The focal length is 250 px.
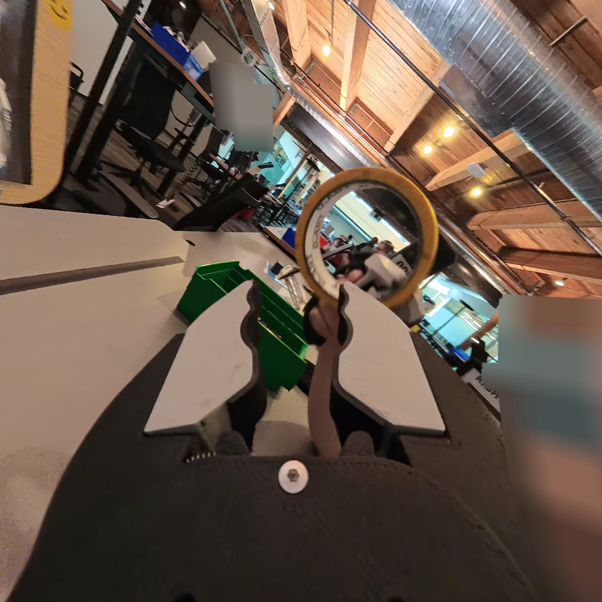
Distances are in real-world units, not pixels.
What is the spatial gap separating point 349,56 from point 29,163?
495.1 cm

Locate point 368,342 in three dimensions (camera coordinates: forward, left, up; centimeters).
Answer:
(8.8, -2.3, -1.4)

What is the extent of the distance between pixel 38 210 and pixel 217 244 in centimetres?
64.8

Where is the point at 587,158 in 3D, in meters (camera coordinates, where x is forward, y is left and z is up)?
(1.845, -2.092, 1.043)

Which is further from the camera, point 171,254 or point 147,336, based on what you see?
point 171,254

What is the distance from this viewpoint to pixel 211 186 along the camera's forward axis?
4.800 metres

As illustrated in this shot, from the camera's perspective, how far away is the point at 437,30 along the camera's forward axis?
1835 millimetres

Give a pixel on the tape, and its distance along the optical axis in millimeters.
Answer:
(430, 211), 145 millimeters

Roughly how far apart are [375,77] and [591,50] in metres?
3.109

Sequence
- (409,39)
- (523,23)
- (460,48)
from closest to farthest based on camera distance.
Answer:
(523,23) < (460,48) < (409,39)

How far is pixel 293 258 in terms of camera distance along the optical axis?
205.7cm

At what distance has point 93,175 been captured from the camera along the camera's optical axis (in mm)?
2256

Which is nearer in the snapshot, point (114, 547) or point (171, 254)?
point (114, 547)

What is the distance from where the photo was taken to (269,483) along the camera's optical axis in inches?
1.91

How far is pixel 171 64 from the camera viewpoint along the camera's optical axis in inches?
68.04

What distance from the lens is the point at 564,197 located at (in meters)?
3.424

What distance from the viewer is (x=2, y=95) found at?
21.9 cm

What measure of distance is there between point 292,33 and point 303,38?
1.600ft
